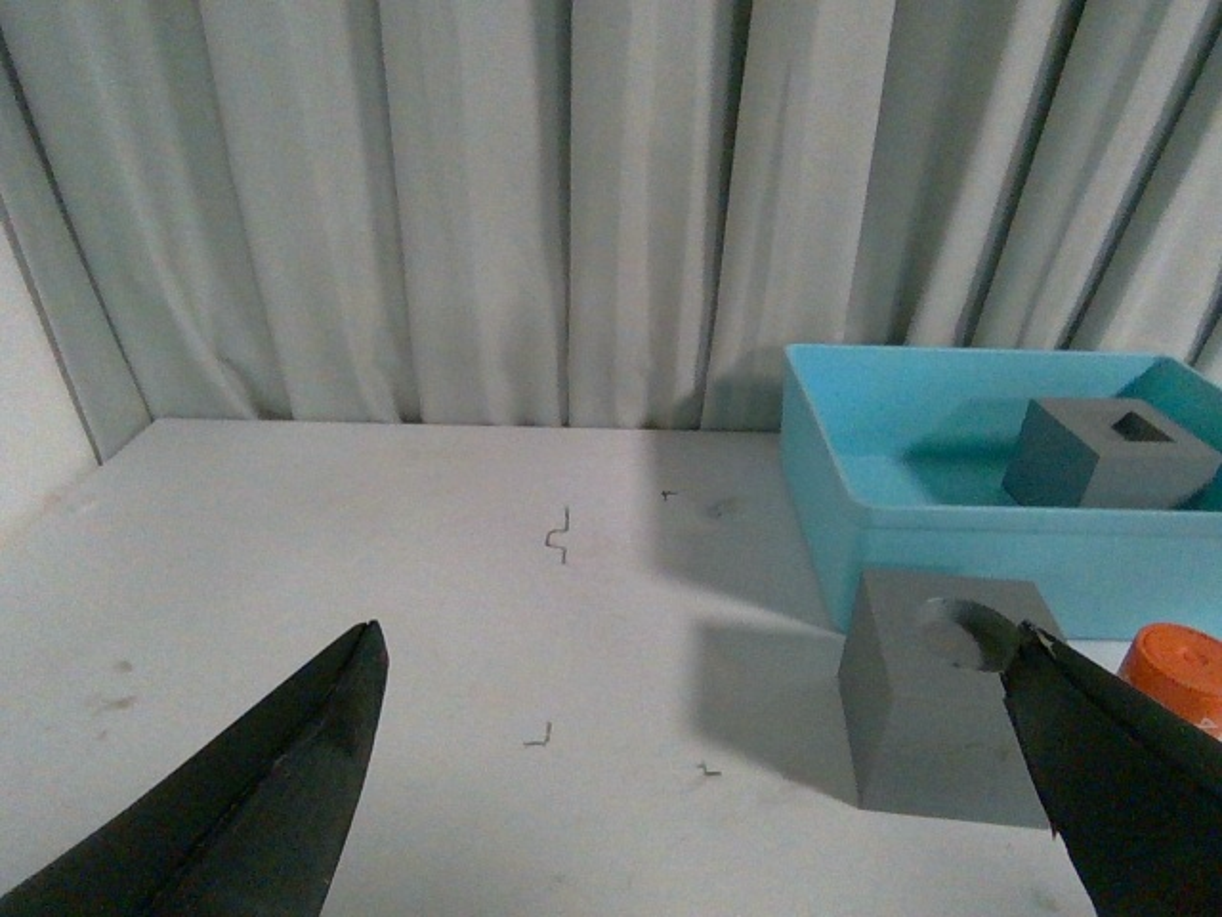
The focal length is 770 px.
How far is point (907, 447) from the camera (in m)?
0.65
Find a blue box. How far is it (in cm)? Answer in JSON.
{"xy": [898, 434], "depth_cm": 64.6}
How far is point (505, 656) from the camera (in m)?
0.46
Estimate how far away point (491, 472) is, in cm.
63.1
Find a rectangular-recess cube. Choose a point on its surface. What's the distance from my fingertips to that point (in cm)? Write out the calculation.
Where the fingertips would meet: pixel (678, 630), depth ≈ 10.2 cm
Rectangular-recess cube: pixel (927, 648), depth ≈ 35.3 cm
Ahead = object depth - fingertip depth = 35.3 - 10.2 = 25.1 cm
Right of the fingertips ≈ 13.8 cm
Down from the fingertips ≈ 6.2 cm
Straight-line distance = sqrt(ahead^2 + right^2 + down^2) = sqrt(25.1^2 + 13.8^2 + 6.2^2) = 29.3 cm
